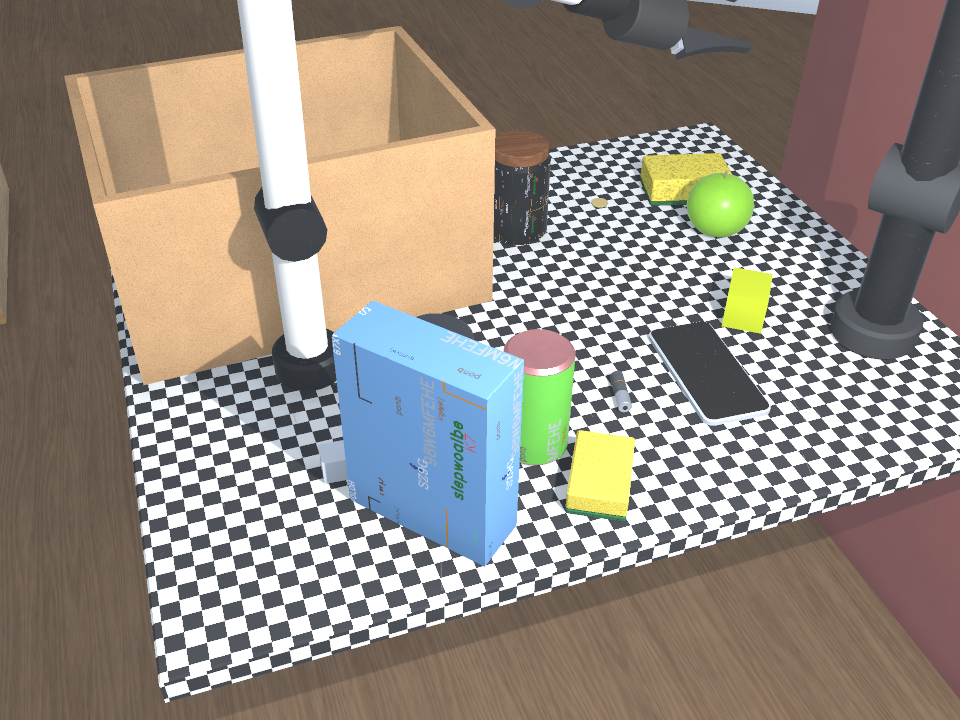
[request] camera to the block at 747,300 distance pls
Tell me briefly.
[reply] Maybe 110 centimeters.
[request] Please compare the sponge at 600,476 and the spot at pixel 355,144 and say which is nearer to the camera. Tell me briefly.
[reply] The sponge at 600,476, it seems.
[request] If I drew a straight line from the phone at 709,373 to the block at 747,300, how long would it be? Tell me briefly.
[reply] 11 centimeters
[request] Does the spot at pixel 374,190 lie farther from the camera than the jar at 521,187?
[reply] nope
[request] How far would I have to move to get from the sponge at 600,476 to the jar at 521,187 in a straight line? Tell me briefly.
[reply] ~43 centimeters
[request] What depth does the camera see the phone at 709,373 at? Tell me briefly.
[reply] About 106 centimeters from the camera.
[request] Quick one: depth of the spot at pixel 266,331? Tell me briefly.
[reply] Roughly 107 centimeters.
